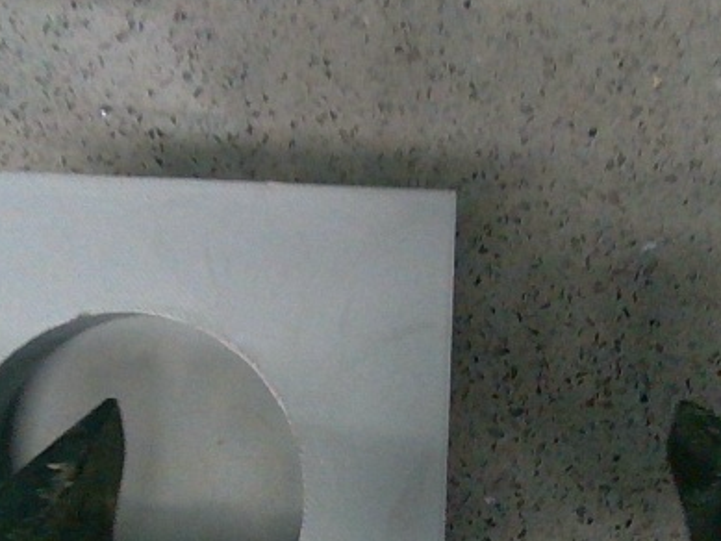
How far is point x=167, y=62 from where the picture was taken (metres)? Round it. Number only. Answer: 0.19
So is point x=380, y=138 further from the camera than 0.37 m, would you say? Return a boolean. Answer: false
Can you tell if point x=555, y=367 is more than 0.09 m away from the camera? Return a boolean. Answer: true
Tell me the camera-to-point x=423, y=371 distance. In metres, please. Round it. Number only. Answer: 0.10
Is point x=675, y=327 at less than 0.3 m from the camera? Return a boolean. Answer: true
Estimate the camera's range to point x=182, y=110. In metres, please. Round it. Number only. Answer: 0.18
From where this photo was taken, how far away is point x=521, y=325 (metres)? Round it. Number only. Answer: 0.18
